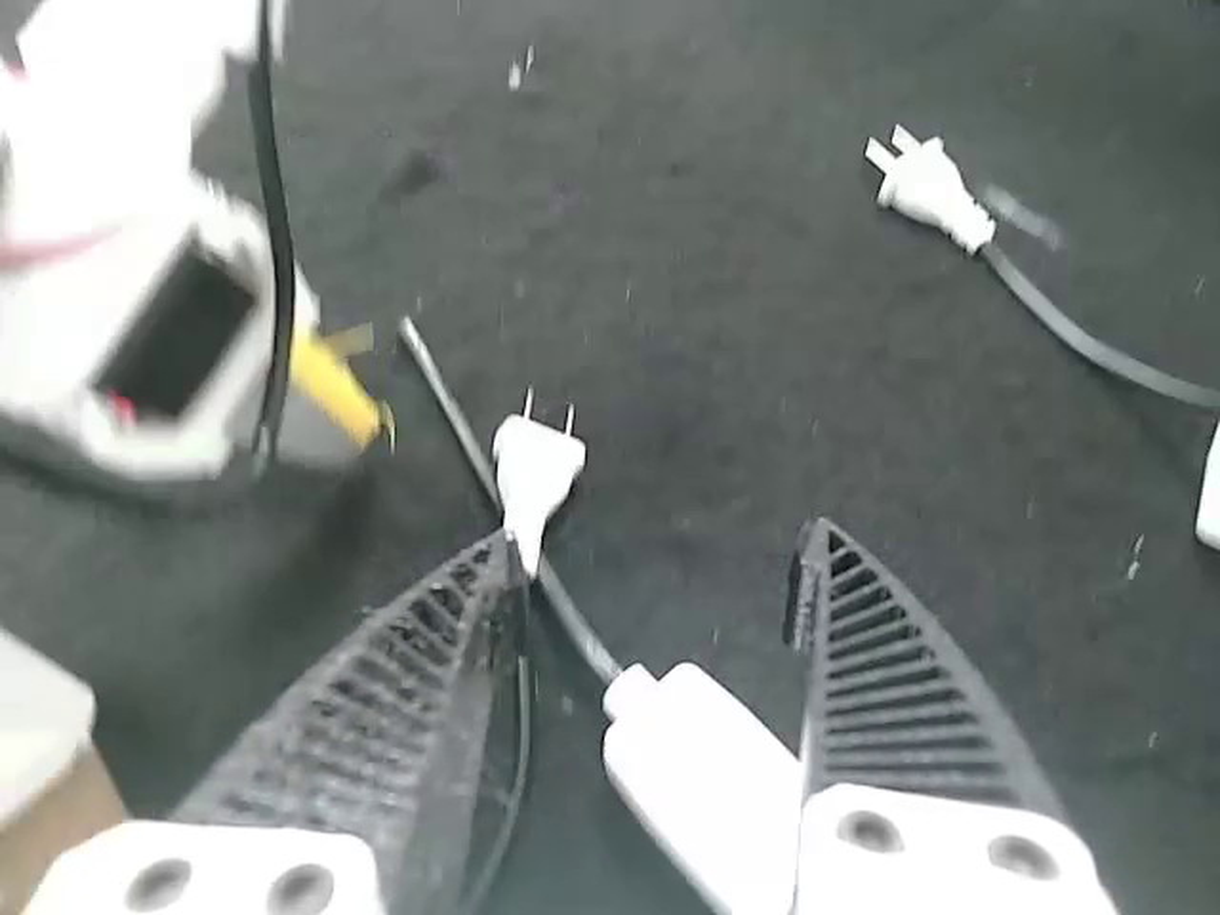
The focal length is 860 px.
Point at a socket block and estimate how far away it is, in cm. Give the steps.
Location: (704, 772)
Edge pixels: (654, 836), (772, 734)
Apparent size = sqrt((772 - 654)^2 + (836 - 734)^2) = 156 px
Actual size ≈ 3.3 cm
Depth = focal length * actual size / apparent size = 860 * 3.3 / 156 = 18.2 cm
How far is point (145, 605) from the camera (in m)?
0.221
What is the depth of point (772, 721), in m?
0.206
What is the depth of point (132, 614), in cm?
21.9
